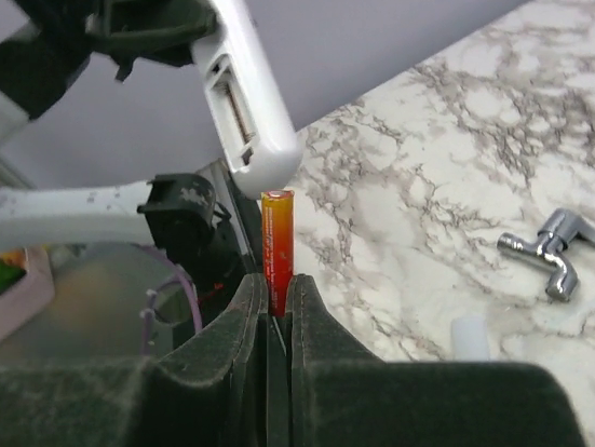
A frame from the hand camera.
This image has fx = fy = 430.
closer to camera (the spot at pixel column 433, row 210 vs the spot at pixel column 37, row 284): spot at pixel column 433, row 210
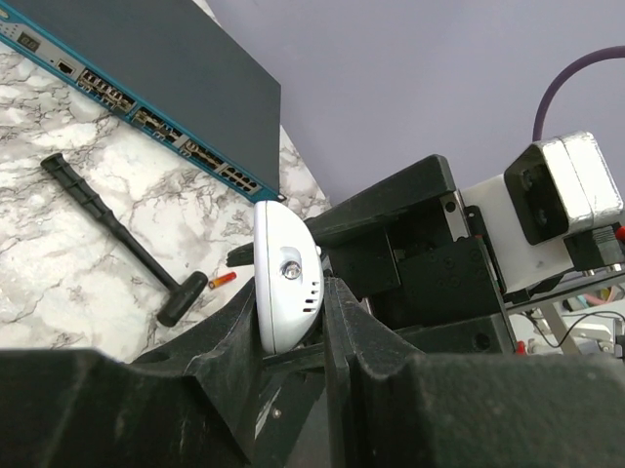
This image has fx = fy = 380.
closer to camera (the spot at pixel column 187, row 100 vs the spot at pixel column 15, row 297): spot at pixel column 15, row 297
